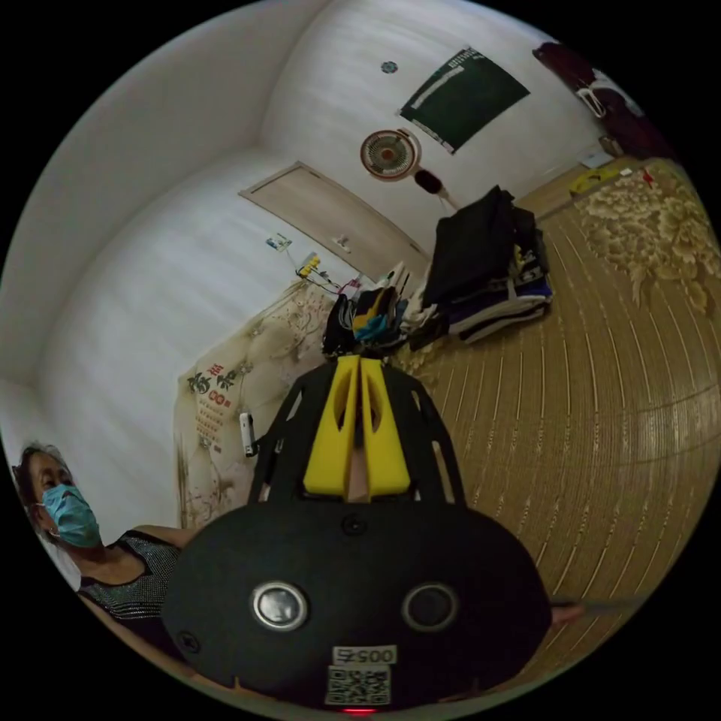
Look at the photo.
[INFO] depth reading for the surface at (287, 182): 1.6 m
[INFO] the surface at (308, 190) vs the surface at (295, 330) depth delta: 0.4 m
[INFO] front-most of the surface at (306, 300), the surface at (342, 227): The surface at (306, 300)
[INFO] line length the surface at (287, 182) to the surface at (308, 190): 0.2 m
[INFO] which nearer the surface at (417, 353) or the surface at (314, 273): The surface at (417, 353)
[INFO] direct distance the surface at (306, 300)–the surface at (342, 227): 0.9 m
